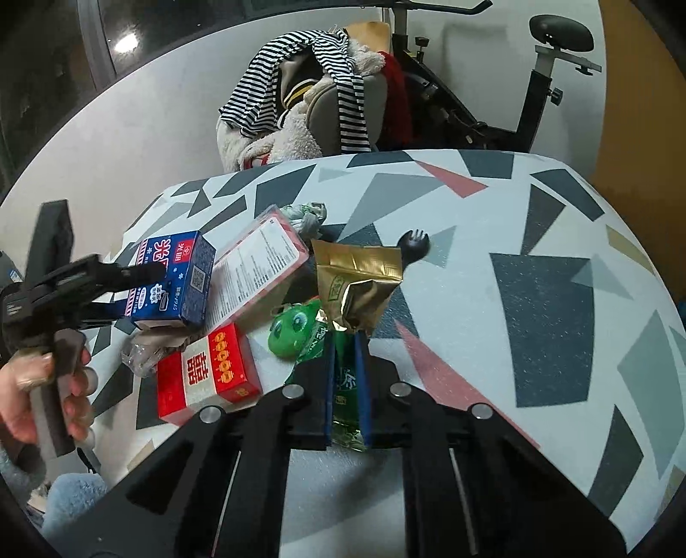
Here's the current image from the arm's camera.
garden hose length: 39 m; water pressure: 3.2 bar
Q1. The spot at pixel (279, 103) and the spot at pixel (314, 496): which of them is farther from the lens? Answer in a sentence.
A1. Between the spot at pixel (279, 103) and the spot at pixel (314, 496), the object deeper in the scene is the spot at pixel (279, 103).

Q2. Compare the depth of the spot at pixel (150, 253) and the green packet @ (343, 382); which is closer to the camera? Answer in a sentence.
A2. Between the spot at pixel (150, 253) and the green packet @ (343, 382), the one more in the foreground is the green packet @ (343, 382).

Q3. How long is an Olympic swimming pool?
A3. 50 metres

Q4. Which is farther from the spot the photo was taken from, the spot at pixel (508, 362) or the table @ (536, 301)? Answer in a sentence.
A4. In this photo, of the spot at pixel (508, 362) and the table @ (536, 301), the more distant one is the table @ (536, 301).

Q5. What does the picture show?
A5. A robot-style gripper is holding a shiny packet above a patterned table with several small packages on it.

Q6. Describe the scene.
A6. A black gripper holds a gold and green packet over a table covered in a pattern of grey, red and tan shapes. Small boxes, a green toy-like item and other packages sit to the left, near a hand holding another black device. Behind the table are a chair piled with clothes and an exercise bike.

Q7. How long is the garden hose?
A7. 39 m

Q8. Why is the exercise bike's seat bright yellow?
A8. It isn't; the seat is black.

